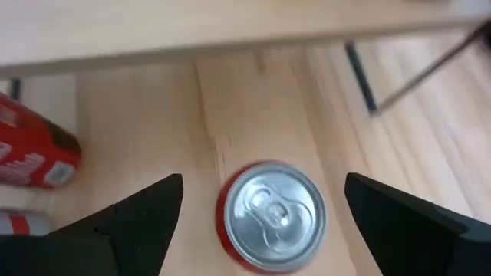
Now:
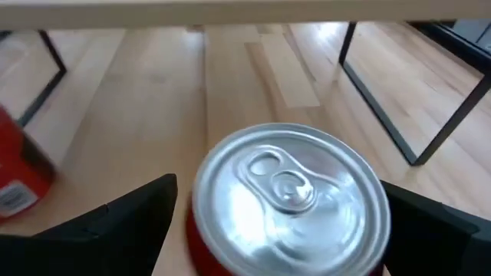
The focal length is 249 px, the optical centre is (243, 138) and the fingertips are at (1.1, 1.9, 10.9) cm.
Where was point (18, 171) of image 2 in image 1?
[57, 155]
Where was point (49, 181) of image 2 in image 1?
[77, 152]
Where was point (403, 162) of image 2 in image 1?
[366, 112]
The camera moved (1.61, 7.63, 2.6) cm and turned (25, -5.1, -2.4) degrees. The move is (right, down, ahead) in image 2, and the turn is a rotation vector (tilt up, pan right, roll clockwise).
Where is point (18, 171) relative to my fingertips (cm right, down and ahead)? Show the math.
Match in image 1: (57, 155)
Lens distortion: small
With the camera's turn undone = (57, 155) rotated by (-25, 5.1, 2.4) degrees = (66, 262)
Disparity in y = 262 - 171 = 91 px
Pixels from centre = 262 - 138 = 124 px
Depth = (focal length × move down - pixels from centre × move ahead) / disparity = (249 × 7.63 - 124 × 2.6) / 91 = (1899.87 - 322.4) / 91 = 1577.47 / 91 = 17.3 cm
Right of the camera ≈ -15.9 cm
Down from the camera ≈ 2.3 cm
From the fingertips = (right, down, depth) - fingertips = (-15.9, 2.3, 17.3) - (1.1, 1.9, 10.9) = (-17.0, 0.4, 6.4) cm
Between the fingers? no
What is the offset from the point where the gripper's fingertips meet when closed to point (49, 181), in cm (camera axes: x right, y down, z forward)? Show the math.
Match in image 1: (77, 152)
Lens distortion: small
With the camera's turn undone = (77, 152) rotated by (-25, 5.1, 2.4) degrees = (87, 260)
Disparity in y = 260 - 181 = 79 px
Pixels from centre = 260 - 138 = 122 px
Depth = (focal length × move down - pixels from centre × move ahead) / disparity = (249 × 7.63 - 122 × 2.6) / 79 = (1899.87 - 317.2) / 79 = 1582.67 / 79 = 20.0 cm
Right of the camera ≈ -15.8 cm
Down from the camera ≈ 3.5 cm
From the fingertips = (right, down, depth) - fingertips = (-15.8, 3.5, 20.0) - (1.1, 1.9, 10.9) = (-16.9, 1.6, 9.1) cm
Between the fingers? no
